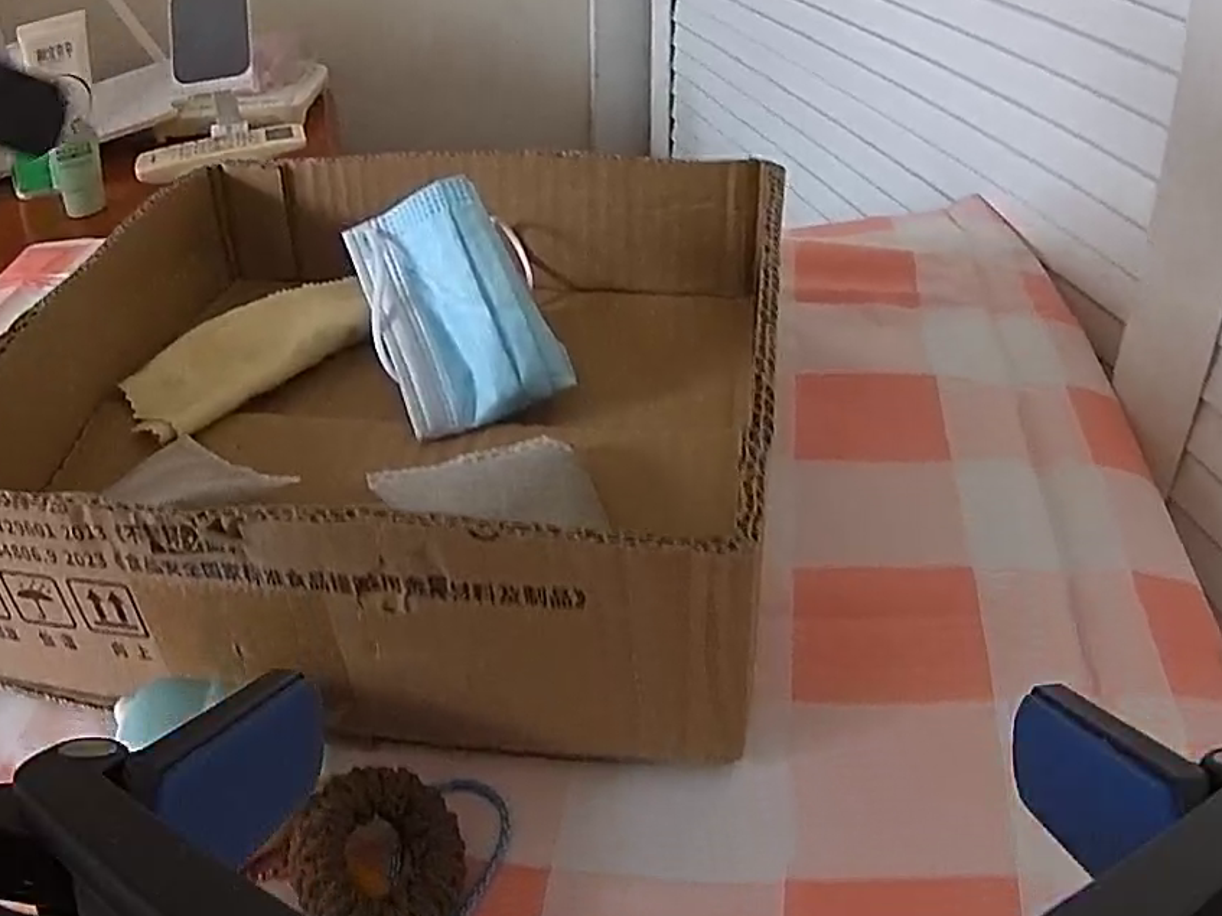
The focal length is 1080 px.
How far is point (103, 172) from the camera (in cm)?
78.4
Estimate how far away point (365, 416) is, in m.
0.37
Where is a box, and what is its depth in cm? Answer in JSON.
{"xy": [439, 631], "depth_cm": 24.0}
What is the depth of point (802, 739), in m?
0.27
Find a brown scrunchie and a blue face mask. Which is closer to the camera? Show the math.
Brown scrunchie: at (375, 851), depth ≈ 22.6 cm
Blue face mask: at (463, 338), depth ≈ 35.9 cm
Depths: 22.6 < 35.9
Closer to the camera: brown scrunchie
